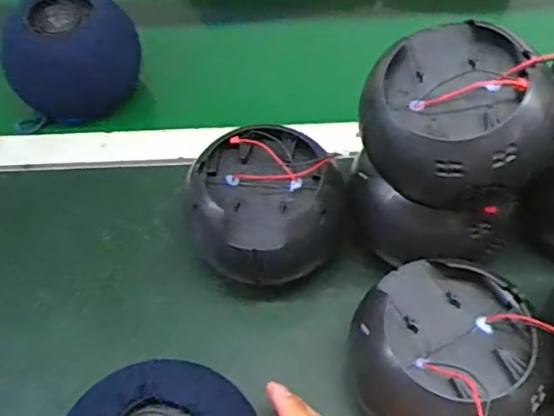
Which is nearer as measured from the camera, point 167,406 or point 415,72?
point 167,406

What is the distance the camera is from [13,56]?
665 mm

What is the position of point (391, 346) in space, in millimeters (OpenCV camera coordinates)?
(75, 90, 408)

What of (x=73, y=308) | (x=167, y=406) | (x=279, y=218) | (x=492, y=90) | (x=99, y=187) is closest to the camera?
(x=167, y=406)

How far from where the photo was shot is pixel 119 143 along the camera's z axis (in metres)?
0.63

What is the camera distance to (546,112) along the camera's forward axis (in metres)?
0.40

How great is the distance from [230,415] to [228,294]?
0.521 feet

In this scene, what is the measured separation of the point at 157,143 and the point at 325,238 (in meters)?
0.21

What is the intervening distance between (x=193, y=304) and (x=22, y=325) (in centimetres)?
15.2

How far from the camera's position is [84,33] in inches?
25.37

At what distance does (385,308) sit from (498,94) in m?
0.16

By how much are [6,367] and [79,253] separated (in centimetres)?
11.3

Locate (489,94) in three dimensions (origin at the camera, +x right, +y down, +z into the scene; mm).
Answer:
(143, -76, 419)

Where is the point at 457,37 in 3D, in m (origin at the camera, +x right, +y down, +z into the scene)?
(0.129, -0.122, 0.446)

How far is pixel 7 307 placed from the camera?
1.807ft

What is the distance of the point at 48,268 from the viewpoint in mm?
563

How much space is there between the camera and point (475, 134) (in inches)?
15.60

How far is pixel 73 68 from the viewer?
0.68 meters

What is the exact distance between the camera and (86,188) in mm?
599

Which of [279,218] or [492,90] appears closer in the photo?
[492,90]

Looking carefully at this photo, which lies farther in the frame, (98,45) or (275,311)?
(98,45)

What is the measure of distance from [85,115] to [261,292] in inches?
14.15

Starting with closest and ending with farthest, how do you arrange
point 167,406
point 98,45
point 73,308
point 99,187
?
point 167,406
point 73,308
point 99,187
point 98,45
